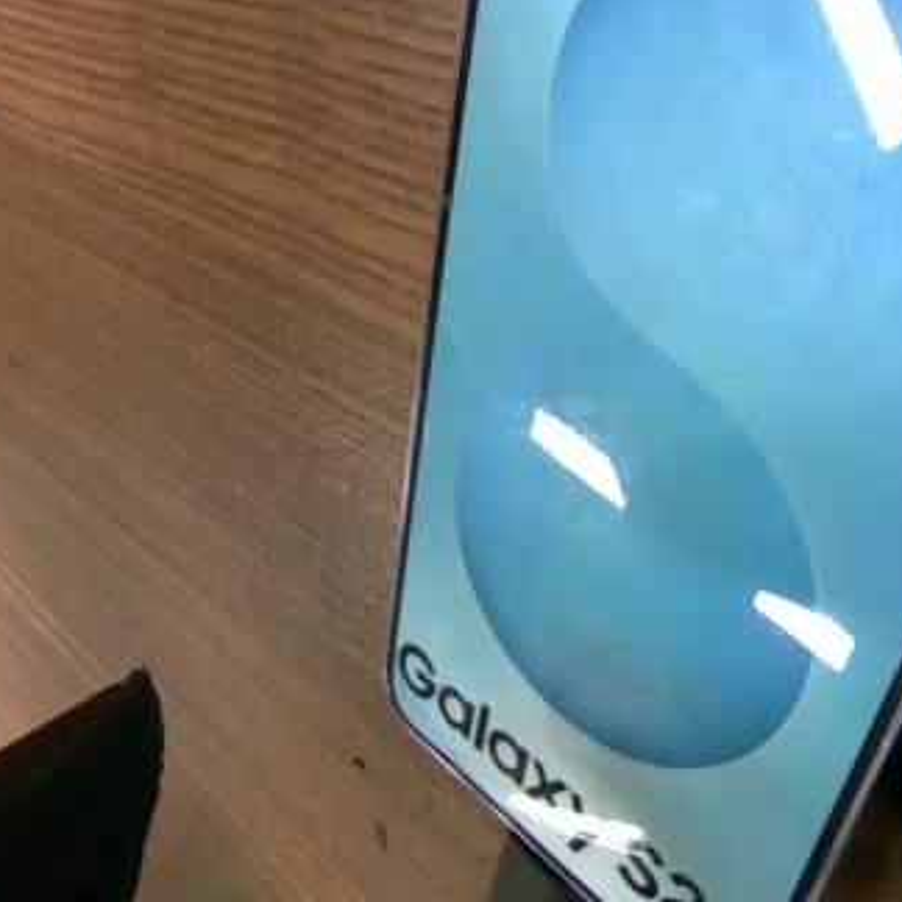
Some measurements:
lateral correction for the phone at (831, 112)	right
